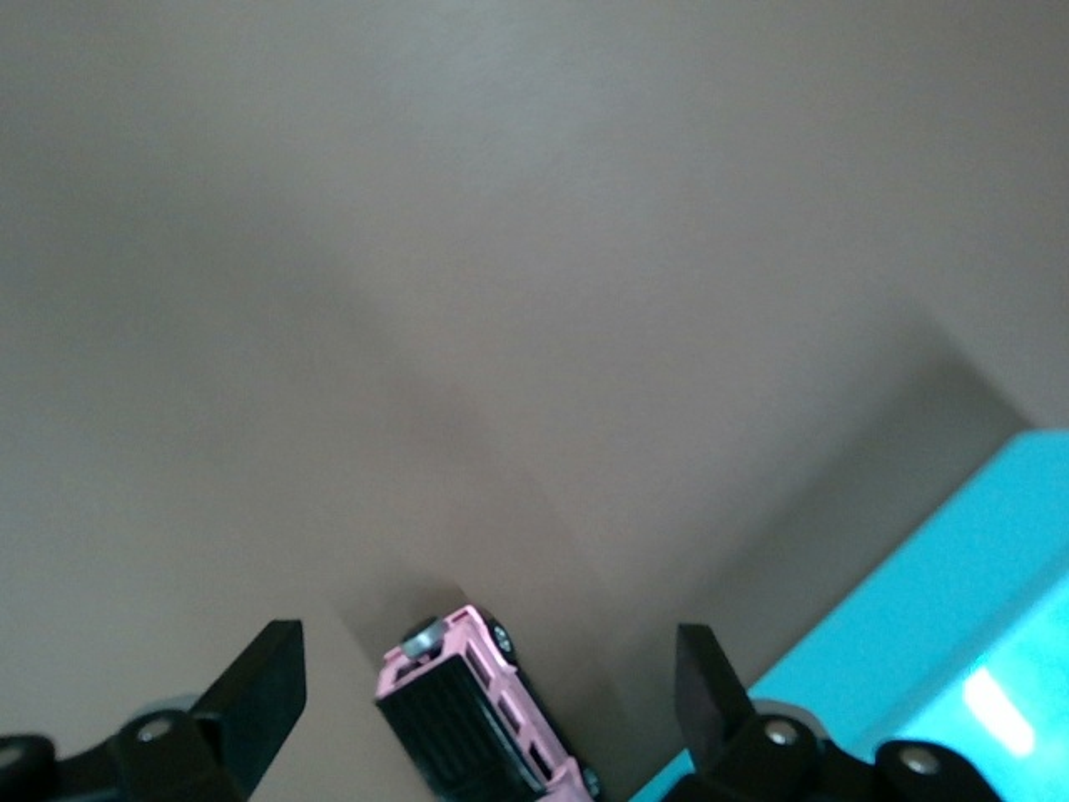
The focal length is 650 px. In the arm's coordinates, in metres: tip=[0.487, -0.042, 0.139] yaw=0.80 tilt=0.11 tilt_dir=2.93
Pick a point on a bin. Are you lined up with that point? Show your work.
Bin: at (986, 567)
Going straight down, the gripper lands at: (531, 521)
Gap right in the picture: about 0.173 m
Gap up in the picture: about -0.005 m
Picture right, in the arm's axes = (cos(yaw), sin(yaw)) = (cos(0.80), sin(0.80)) = (0.697, 0.717)
Picture up, in the arm's axes = (-sin(yaw), cos(yaw)) = (-0.717, 0.697)
Move = gap right * picture right + gap up * picture up = 0.173 * (0.697, 0.717) + (-0.005) * (-0.717, 0.697) = (0.124, 0.121) m
Target = tip + move = (0.487, -0.042) + (0.124, 0.121) = (0.611, 0.079) m
Distance to move = sqrt(0.124^2 + 0.121^2) = 0.173 m
Lined up (within 0.02 m)? 0.173 >= 0.02, so no
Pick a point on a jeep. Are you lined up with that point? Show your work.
Jeep: at (476, 710)
Going straight down, the gripper lands at: (531, 521)
Gap right in the picture: about -0.022 m
Gap up in the picture: about -0.070 m
Picture right, in the arm's axes = (cos(yaw), sin(yaw)) = (cos(0.80), sin(0.80)) = (0.697, 0.717)
Picture up, in the arm's axes = (-sin(yaw), cos(yaw)) = (-0.717, 0.697)
Move = gap right * picture right + gap up * picture up = -0.022 * (0.697, 0.717) + (-0.070) * (-0.717, 0.697) = (0.035, -0.065) m
Target = tip + move = (0.487, -0.042) + (0.035, -0.065) = (0.522, -0.107) m
Distance to move = sqrt(0.035^2 + (-0.065)^2) = 0.074 m
Lined up (within 0.02 m)? 0.074 >= 0.02, so no
